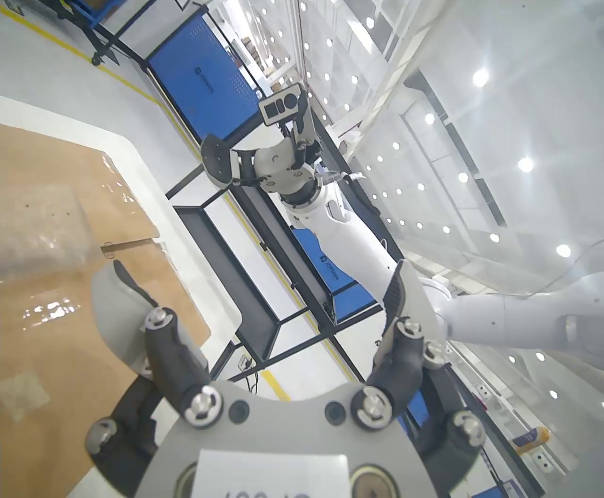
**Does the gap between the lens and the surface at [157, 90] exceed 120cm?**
yes

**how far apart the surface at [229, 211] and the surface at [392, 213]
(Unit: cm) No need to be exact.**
around 410cm

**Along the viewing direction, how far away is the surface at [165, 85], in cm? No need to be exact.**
around 282cm

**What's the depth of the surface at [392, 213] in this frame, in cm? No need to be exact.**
around 531cm

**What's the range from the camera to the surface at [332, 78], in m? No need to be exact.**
around 4.60m

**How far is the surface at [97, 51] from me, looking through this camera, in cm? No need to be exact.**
around 179cm

